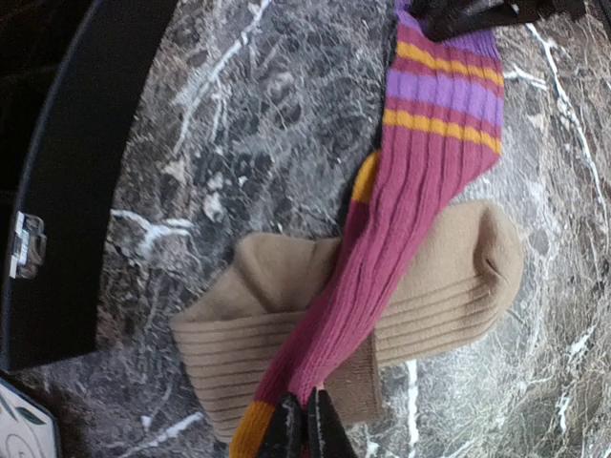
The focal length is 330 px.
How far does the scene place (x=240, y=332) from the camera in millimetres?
157

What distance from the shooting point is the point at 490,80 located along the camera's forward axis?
176 millimetres

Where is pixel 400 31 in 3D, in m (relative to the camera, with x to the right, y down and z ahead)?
(0.069, -0.133, 0.183)

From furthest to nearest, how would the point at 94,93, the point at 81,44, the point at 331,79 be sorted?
the point at 331,79, the point at 94,93, the point at 81,44

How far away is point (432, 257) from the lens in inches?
6.60

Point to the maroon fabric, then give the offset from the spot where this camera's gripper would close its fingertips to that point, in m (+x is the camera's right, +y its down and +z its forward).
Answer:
[410, 201], offset (0.056, -0.069, 0.069)

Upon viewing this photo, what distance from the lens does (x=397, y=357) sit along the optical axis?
16.0 centimetres

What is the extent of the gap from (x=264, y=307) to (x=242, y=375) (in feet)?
0.123

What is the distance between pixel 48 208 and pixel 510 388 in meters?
0.278

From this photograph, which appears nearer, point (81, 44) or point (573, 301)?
point (81, 44)

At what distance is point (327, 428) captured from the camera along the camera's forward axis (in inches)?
2.66

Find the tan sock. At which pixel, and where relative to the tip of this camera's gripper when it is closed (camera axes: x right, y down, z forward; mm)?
(458, 277), offset (88, -28, 75)

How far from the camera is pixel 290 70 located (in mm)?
195

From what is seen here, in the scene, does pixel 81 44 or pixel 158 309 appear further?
pixel 158 309

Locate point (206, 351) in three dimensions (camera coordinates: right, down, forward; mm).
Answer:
(-45, 61, 152)

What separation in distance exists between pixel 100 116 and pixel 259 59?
0.357 feet

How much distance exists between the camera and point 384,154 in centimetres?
17.1

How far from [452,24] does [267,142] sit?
14.7 cm

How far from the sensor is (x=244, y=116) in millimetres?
193
